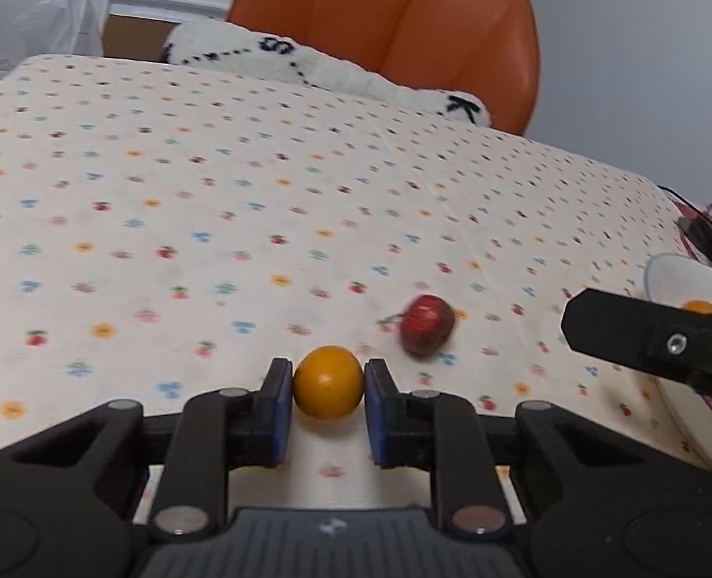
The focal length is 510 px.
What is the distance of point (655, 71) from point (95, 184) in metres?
1.34

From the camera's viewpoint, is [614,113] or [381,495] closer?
[381,495]

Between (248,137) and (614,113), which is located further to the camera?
(614,113)

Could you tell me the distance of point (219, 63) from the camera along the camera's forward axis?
2.051 ft

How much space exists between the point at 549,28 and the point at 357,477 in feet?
5.64

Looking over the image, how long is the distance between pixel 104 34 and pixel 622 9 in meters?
1.56

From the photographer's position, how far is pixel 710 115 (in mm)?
921

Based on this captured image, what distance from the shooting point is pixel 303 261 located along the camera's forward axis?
24.3 centimetres

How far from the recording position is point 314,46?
0.73 meters

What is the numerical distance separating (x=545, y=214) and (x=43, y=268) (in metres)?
0.35

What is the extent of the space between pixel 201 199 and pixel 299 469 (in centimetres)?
15.5

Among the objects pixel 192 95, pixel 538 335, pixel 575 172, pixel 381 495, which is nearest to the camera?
pixel 381 495

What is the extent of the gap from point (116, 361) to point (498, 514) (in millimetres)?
147

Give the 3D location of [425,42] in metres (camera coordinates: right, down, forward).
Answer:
(0.112, -0.383, 0.722)

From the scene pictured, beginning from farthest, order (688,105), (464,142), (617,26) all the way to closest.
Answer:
(617,26) > (688,105) > (464,142)

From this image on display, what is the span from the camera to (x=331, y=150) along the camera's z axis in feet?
1.13

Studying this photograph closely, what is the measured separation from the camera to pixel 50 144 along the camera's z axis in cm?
24.8

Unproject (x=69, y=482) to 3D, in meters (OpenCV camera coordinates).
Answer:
(-0.042, 0.030, 0.063)

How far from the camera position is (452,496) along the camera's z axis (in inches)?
2.74

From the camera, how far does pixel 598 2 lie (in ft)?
4.06

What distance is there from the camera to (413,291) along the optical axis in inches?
9.96

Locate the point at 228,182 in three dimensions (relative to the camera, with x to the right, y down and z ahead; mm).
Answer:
(-71, -60, 275)
